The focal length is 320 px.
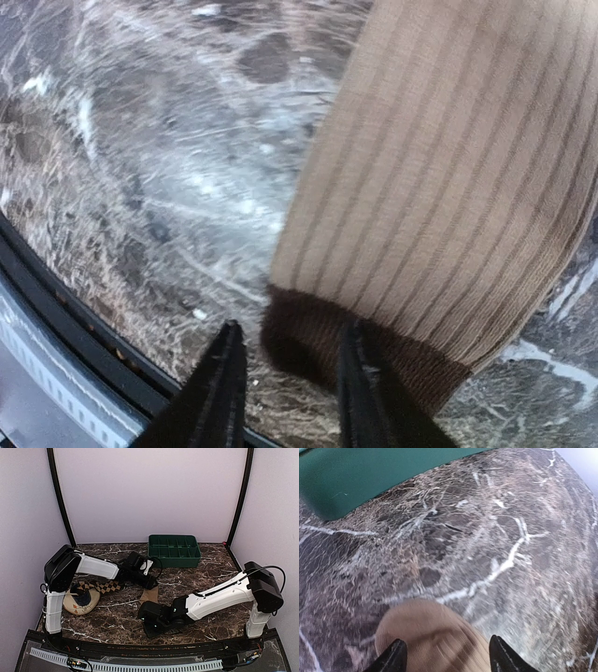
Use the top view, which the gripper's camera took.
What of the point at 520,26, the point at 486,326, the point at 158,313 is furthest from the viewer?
the point at 158,313

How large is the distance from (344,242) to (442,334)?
4.2 centimetres

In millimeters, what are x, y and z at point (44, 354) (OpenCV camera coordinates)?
(-160, 85, 154)

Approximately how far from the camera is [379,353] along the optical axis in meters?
0.07

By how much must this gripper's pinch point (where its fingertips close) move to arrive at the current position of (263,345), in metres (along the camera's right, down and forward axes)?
(-0.010, 0.012, 0.025)

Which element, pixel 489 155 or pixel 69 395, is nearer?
pixel 489 155

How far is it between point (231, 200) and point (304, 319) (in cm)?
4.4

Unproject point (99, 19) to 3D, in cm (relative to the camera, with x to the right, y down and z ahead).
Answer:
(-7.6, -8.2, 9.5)

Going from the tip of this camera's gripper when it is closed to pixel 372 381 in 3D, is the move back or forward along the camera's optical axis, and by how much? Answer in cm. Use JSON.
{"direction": "back", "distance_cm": 1.7}

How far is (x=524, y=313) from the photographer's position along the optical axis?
0.08m

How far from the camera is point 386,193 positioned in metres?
0.08

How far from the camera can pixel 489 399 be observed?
3.49 inches

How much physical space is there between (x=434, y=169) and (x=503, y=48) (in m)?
0.04

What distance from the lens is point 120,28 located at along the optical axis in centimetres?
9.3

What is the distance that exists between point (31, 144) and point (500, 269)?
200 millimetres

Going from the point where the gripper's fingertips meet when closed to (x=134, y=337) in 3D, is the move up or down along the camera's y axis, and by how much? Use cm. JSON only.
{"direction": "down", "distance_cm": 2.0}

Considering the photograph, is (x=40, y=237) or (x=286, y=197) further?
(x=40, y=237)

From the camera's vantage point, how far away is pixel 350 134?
83 millimetres

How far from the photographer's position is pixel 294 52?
0.267 ft

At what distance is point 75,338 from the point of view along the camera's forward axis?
141 millimetres

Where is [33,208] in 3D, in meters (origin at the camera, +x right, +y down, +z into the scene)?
(-0.132, -0.009, 0.128)

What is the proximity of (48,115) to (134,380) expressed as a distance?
0.439 ft

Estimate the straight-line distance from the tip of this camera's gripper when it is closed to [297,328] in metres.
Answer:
0.02

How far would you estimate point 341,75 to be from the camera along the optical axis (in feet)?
0.26

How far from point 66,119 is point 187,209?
7.4cm

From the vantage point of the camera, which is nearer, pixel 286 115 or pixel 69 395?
pixel 286 115

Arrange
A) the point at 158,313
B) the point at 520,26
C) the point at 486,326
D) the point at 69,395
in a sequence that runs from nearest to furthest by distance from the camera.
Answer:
the point at 520,26
the point at 486,326
the point at 158,313
the point at 69,395
